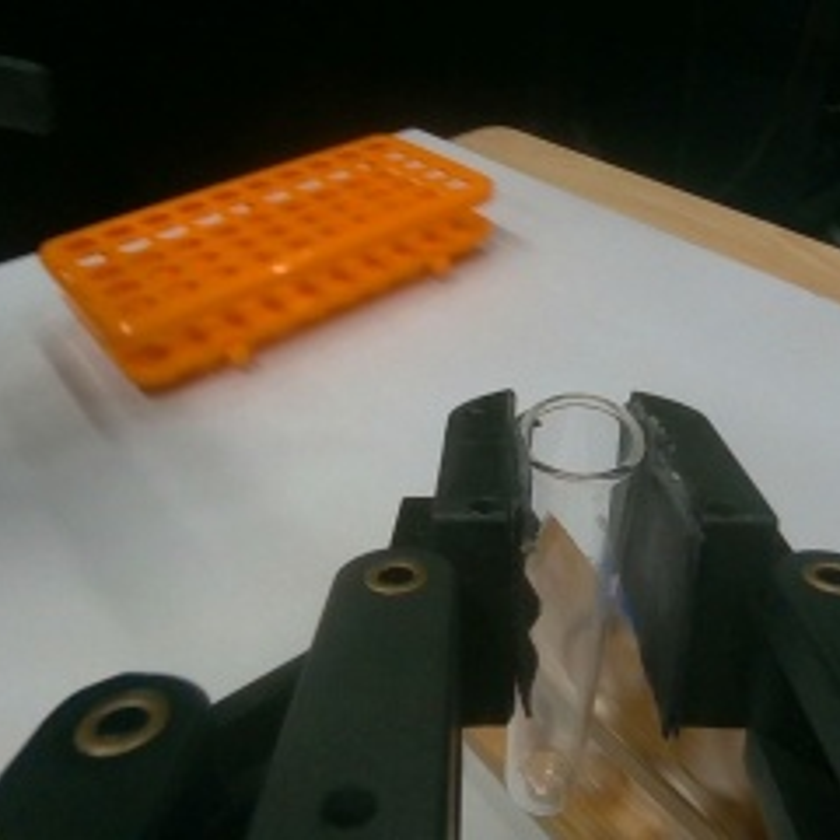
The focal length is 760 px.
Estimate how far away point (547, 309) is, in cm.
44.1
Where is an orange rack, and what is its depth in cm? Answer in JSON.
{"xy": [194, 278], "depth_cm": 39.0}
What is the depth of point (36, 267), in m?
0.507
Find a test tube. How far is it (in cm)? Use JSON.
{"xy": [582, 432], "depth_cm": 10.1}
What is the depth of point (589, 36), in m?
1.594
